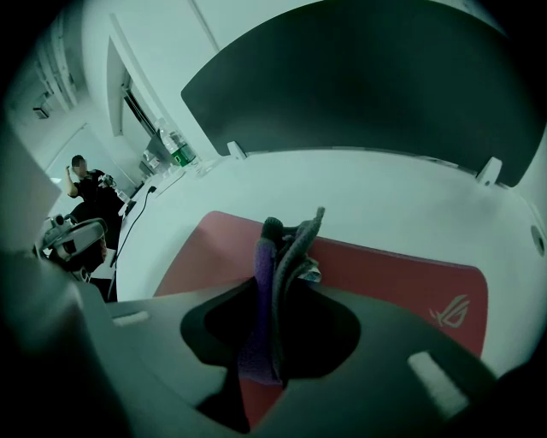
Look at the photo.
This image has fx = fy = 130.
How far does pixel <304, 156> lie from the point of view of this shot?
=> 25.7 centimetres.
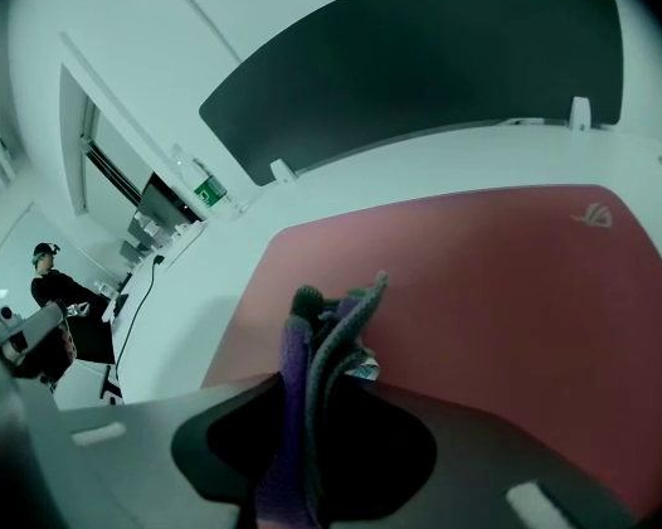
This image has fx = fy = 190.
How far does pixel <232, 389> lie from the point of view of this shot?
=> 6.4 centimetres.
